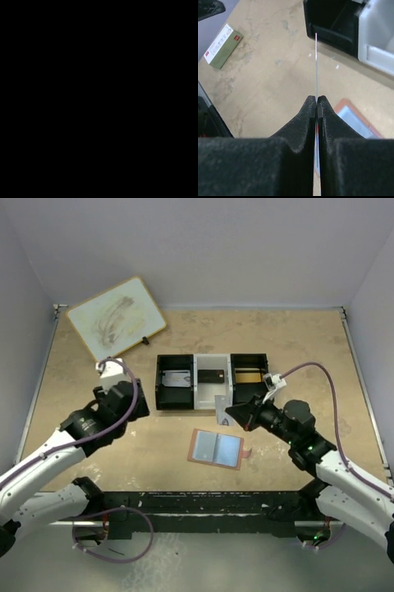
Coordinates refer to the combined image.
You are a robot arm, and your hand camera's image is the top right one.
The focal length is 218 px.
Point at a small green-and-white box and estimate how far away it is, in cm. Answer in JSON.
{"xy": [223, 46], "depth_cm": 56.0}
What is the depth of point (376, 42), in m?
0.298
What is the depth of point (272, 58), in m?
0.470
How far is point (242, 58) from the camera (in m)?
0.541
